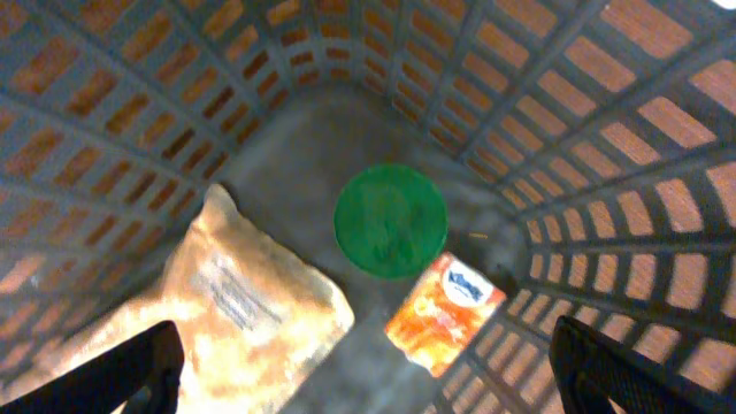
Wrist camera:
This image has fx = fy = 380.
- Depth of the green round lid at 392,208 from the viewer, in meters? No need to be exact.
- ~0.21 m.
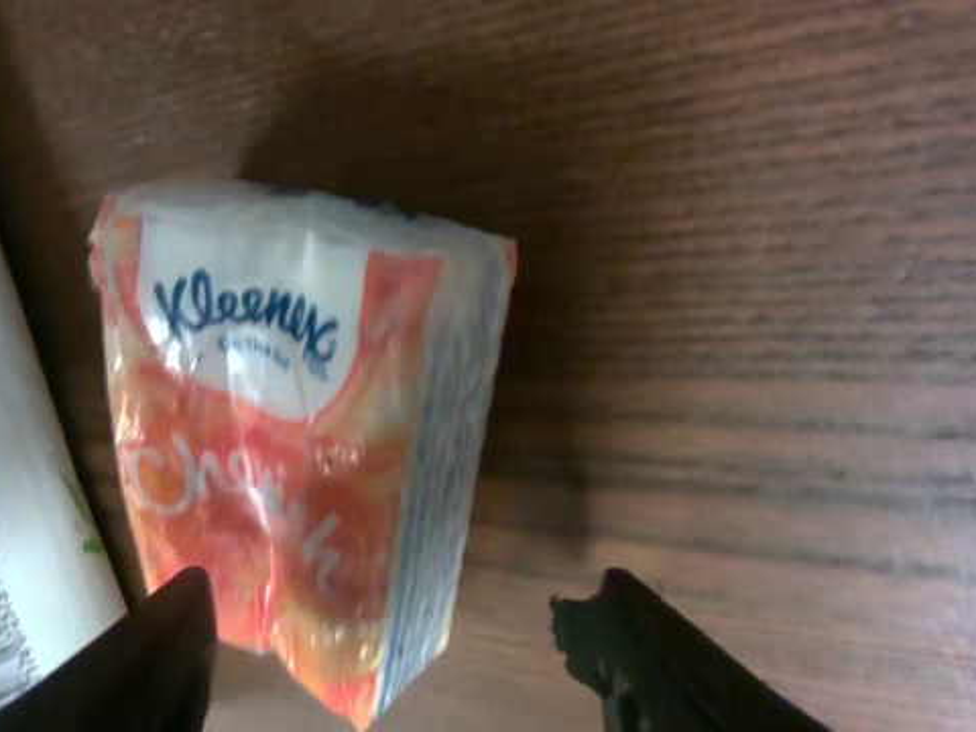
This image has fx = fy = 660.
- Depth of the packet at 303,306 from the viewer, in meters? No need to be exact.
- ~0.08 m.
